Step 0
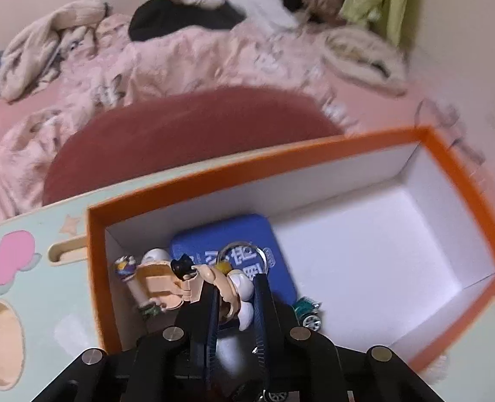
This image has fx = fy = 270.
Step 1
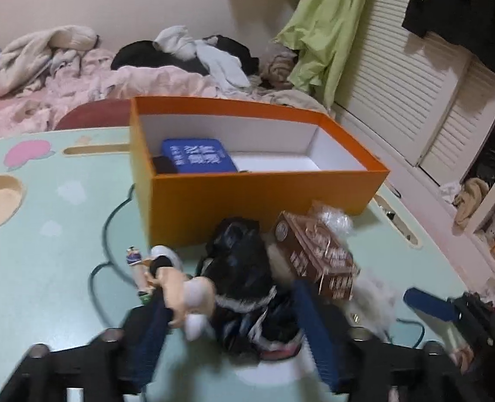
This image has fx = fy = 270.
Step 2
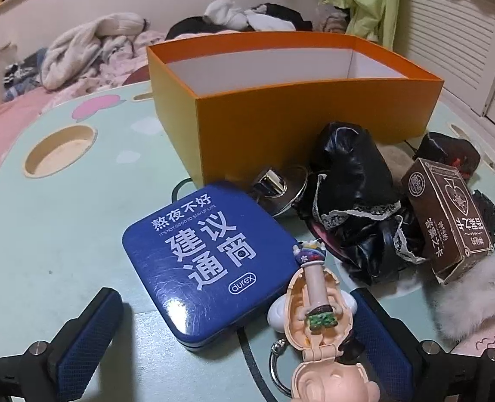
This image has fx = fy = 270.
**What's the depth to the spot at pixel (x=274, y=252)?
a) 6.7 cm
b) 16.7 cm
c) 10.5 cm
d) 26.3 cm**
c

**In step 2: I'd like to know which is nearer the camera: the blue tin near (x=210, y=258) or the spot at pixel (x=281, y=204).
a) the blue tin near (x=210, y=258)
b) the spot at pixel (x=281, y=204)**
a

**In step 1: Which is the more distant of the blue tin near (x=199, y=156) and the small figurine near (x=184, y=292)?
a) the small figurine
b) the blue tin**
b

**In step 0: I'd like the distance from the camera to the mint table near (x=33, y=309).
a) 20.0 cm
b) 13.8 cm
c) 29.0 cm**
b

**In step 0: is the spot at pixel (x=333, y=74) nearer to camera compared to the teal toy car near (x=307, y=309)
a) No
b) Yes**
a

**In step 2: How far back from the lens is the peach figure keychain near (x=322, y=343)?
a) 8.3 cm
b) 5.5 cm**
a

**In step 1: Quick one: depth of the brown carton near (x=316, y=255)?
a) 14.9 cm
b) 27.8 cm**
a

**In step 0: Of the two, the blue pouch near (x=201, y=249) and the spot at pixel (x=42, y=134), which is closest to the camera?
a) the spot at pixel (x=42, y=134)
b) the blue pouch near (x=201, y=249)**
b

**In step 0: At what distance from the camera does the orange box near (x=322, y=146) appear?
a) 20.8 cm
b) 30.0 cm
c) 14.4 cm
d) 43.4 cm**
c

